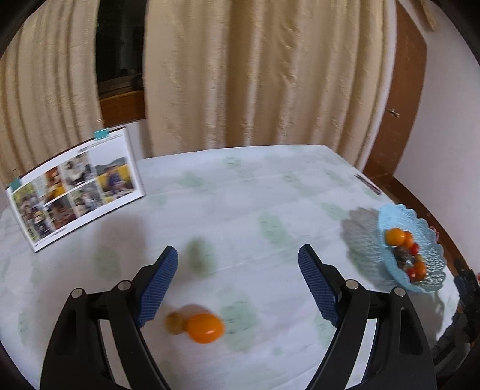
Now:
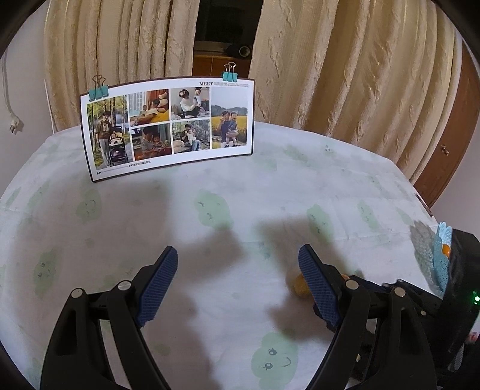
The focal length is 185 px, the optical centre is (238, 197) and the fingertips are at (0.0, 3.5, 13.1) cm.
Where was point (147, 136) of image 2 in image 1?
[57, 209]
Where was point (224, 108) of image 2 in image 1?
[104, 165]
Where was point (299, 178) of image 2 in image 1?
[186, 209]
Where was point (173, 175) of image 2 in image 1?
[84, 234]
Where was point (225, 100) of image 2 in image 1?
[104, 157]
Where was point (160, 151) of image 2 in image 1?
[69, 217]
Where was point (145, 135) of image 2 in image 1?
[55, 208]
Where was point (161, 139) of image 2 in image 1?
[67, 208]
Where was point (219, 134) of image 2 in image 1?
[109, 189]
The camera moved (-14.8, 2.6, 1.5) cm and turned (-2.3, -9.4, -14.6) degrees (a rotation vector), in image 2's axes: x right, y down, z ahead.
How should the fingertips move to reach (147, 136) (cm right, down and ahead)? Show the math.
Match in image 1: (57, 209)
Lens distortion: too large to triangulate
Depth by eye ≈ 24.8 cm
Right of the camera ≈ -14.0 cm
Down from the camera ≈ -9.4 cm
Offset = (right, down, depth) - fingertips = (-14.0, -9.4, 24.8) - (0.0, 3.5, 13.1) = (-14.0, -12.9, 11.7) cm
Between the fingers? no
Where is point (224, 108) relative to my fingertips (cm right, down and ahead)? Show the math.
Match in image 1: (104, 165)
Lens distortion: too large to triangulate
Depth by eye ≈ 28.3 cm
Right of the camera ≈ -2.3 cm
Down from the camera ≈ -15.0 cm
Offset = (right, down, depth) - fingertips = (-2.3, -15.0, 28.3) - (0.0, 3.5, 13.1) = (-2.3, -18.5, 15.2) cm
Between the fingers? no
